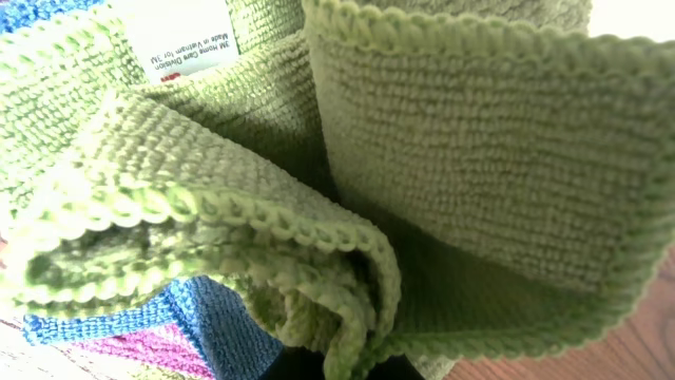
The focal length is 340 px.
Who is nearer to the camera, the spot at pixel [647, 340] or the spot at pixel [382, 341]?
the spot at pixel [382, 341]
For this image, determine the depth of the spot at pixel [653, 319].
311 millimetres
the depth at the spot at pixel [503, 363]?
252 millimetres
